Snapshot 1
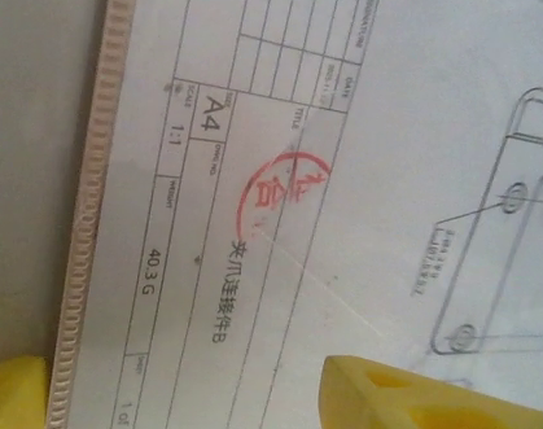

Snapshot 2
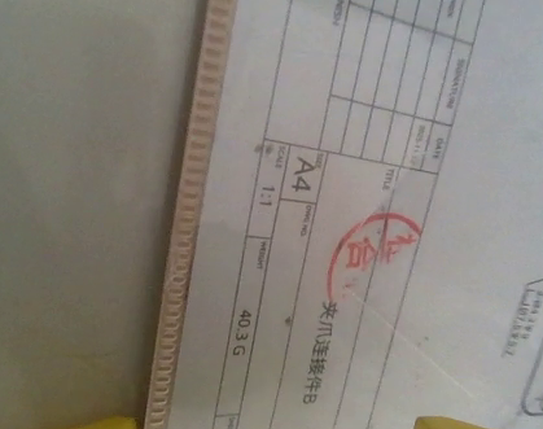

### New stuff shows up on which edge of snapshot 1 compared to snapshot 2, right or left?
right

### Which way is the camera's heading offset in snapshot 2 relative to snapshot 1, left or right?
left

